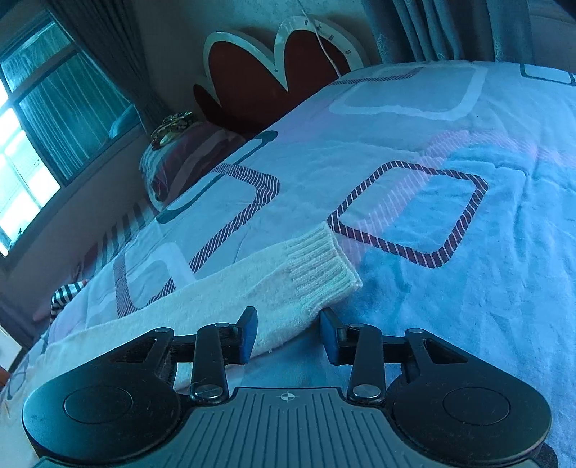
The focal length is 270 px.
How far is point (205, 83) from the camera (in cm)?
137.7
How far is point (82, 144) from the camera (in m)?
1.486
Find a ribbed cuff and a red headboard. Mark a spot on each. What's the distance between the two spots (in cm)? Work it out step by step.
Ribbed cuff: at (323, 275), depth ≈ 18.1 cm
Red headboard: at (248, 86), depth ≈ 109.6 cm
Gap across the image ≈ 80.4 cm
Depth gap = 109.6 − 18.1 = 91.5 cm
Straight-line distance = √(gap across the image² + depth gap²) = √(80.4² + 91.5²) = 121.8 cm
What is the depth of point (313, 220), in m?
0.230
